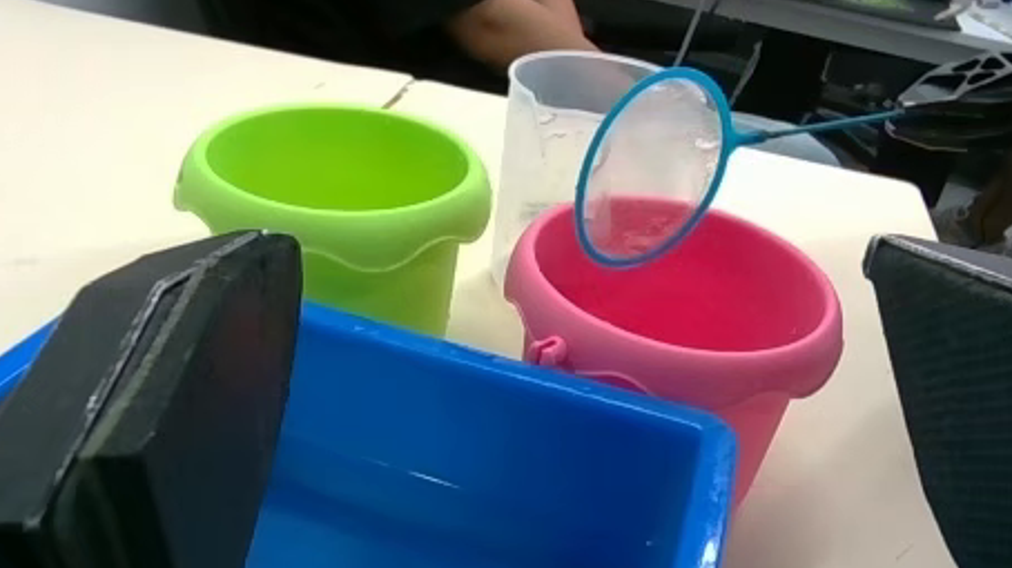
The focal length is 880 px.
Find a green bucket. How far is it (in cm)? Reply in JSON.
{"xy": [393, 185], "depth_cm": 38.7}
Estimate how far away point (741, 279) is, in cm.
34.2
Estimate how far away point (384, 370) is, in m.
0.28
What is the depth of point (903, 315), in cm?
9.2
